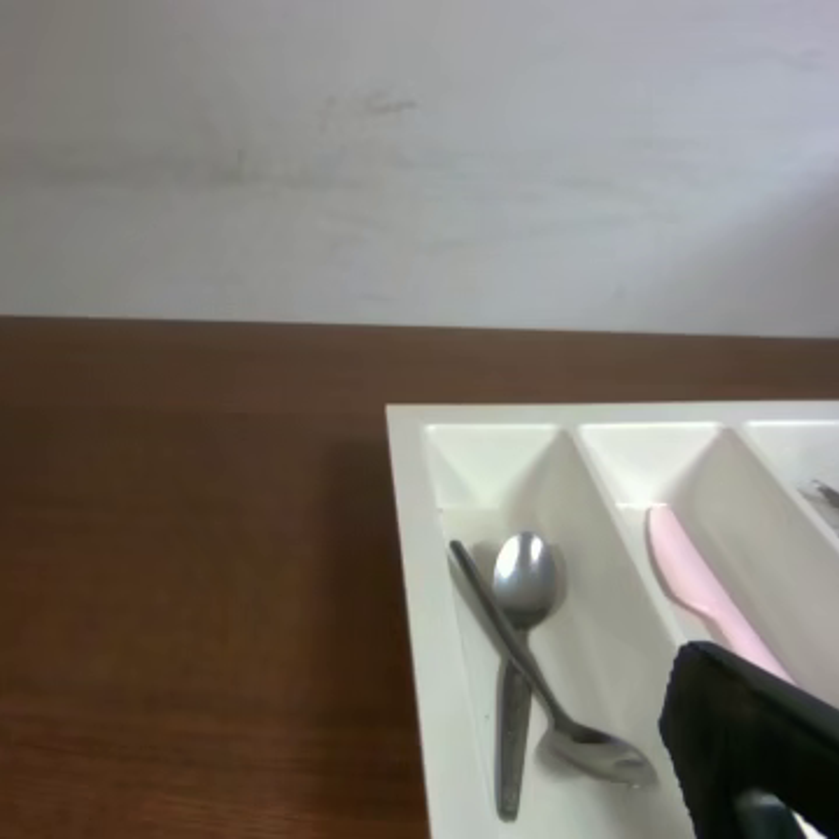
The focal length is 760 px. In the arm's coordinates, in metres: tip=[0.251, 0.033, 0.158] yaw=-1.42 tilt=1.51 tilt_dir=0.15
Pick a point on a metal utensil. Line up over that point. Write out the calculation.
Metal utensil: at (604, 756)
Spot straight below the gripper: below the picture
Gap right in the picture ≈ 0.103 m
Gap up in the picture ≈ 0.112 m
Picture right, in the arm's axes = (cos(yaw), sin(yaw)) = (cos(-1.42), sin(-1.42)) = (0.150, -0.989)
Picture up, in the arm's axes = (-sin(yaw), cos(yaw)) = (0.989, 0.150)
Move = gap right × picture right + gap up × picture up = 0.103 × (0.150, -0.989) + 0.112 × (0.989, 0.150) = (0.126, -0.085) m
Target = tip + move = (0.251, 0.033) + (0.126, -0.085) = (0.377, -0.052) m
Length of the move = √(0.126² + (-0.085)²) = 0.152 m
Lined up already (within 0.02 m)? 0.152 ≥ 0.02, so no
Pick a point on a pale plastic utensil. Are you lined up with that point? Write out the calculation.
Pale plastic utensil: at (688, 579)
Spot straight below the gripper: below the picture
Gap right in the picture ≈ 0.171 m
Gap up in the picture ≈ 0.202 m
Picture right, in the arm's axes = (cos(yaw), sin(yaw)) = (cos(-1.42), sin(-1.42)) = (0.150, -0.989)
Picture up, in the arm's axes = (-sin(yaw), cos(yaw)) = (0.989, 0.150)
Move = gap right × picture right + gap up × picture up = 0.171 × (0.150, -0.989) + 0.202 × (0.989, 0.150) = (0.225, -0.139) m
Target = tip + move = (0.251, 0.033) + (0.225, -0.139) = (0.476, -0.106) m
Length of the move = √(0.225² + (-0.139)²) = 0.264 m
Lined up (within 0.02 m)? 0.264 ≥ 0.02, so no
